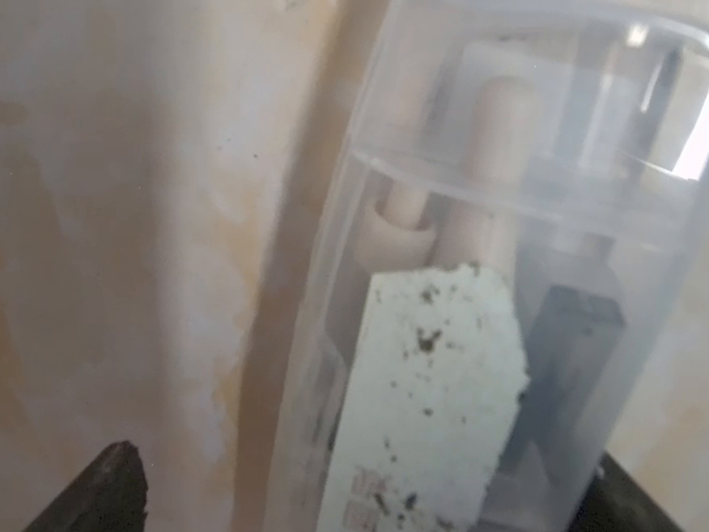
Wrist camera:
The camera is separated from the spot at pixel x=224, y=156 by 0.081 m.
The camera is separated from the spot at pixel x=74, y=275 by 0.095 m.
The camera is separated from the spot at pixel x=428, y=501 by 0.082 m.
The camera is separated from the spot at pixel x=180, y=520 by 0.123 m.
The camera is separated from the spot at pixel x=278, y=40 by 0.071 m.
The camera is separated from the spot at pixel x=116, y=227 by 0.089 m.
